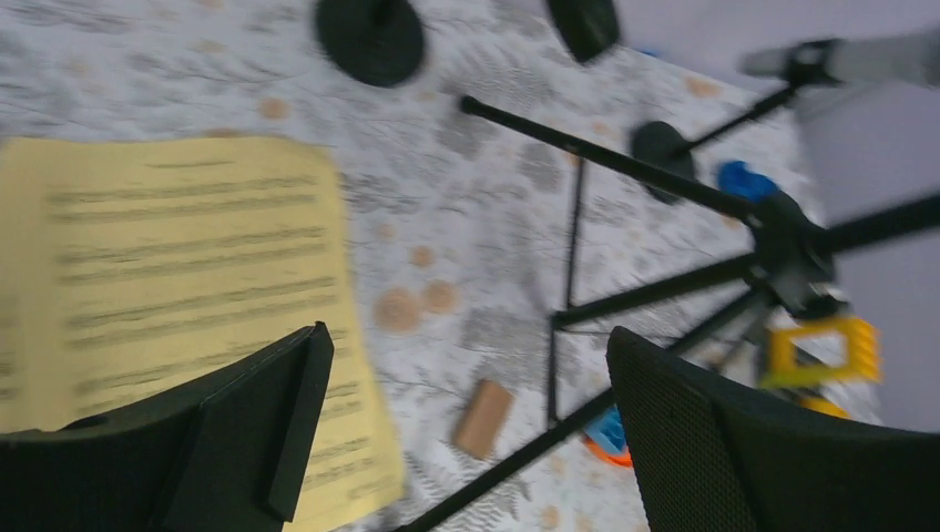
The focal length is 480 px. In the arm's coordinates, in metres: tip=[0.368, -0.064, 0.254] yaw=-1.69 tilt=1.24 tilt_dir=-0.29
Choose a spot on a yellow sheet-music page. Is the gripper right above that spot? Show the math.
Yellow sheet-music page: pixel (184, 246)
Going straight down, the gripper lands at: (324, 387)
Gap right in the picture: about -0.108 m
Gap up in the picture: about 0.093 m
Picture right, in the arm's axes = (cos(yaw), sin(yaw)) = (cos(-1.69), sin(-1.69)) = (-0.119, -0.993)
Picture up, in the arm's axes = (-sin(yaw), cos(yaw)) = (0.993, -0.119)
Move = gap right * picture right + gap up * picture up = -0.108 * (-0.119, -0.993) + 0.093 * (0.993, -0.119) = (0.105, 0.096) m
Target = tip + move = (0.368, -0.064) + (0.105, 0.096) = (0.473, 0.032) m
Distance to move = sqrt(0.105^2 + 0.096^2) = 0.142 m
Lined up (within 0.02 m)? 0.142 >= 0.02, so no
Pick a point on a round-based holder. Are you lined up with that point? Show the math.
Round-based holder: pixel (370, 32)
Going straight down, the gripper lands at: (324, 387)
Gap right in the picture: about 0.005 m
Gap up in the picture: about 0.318 m
Picture right, in the arm's axes = (cos(yaw), sin(yaw)) = (cos(-1.69), sin(-1.69)) = (-0.119, -0.993)
Picture up, in the arm's axes = (-sin(yaw), cos(yaw)) = (0.993, -0.119)
Move = gap right * picture right + gap up * picture up = 0.005 * (-0.119, -0.993) + 0.318 * (0.993, -0.119) = (0.315, -0.043) m
Target = tip + move = (0.368, -0.064) + (0.315, -0.043) = (0.683, -0.107) m
Distance to move = sqrt(0.315^2 + (-0.043)^2) = 0.318 m
Lined up (within 0.02 m)? 0.318 >= 0.02, so no
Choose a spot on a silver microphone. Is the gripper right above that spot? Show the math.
Silver microphone: pixel (899, 58)
Going straight down, the gripper lands at: (324, 387)
Gap right in the picture: about 0.360 m
Gap up in the picture: about 0.241 m
Picture right, in the arm's axes = (cos(yaw), sin(yaw)) = (cos(-1.69), sin(-1.69)) = (-0.119, -0.993)
Picture up, in the arm's axes = (-sin(yaw), cos(yaw)) = (0.993, -0.119)
Move = gap right * picture right + gap up * picture up = 0.360 * (-0.119, -0.993) + 0.241 * (0.993, -0.119) = (0.196, -0.386) m
Target = tip + move = (0.368, -0.064) + (0.196, -0.386) = (0.564, -0.450) m
Distance to move = sqrt(0.196^2 + (-0.386)^2) = 0.433 m
Lined up (within 0.02 m)? 0.433 >= 0.02, so no
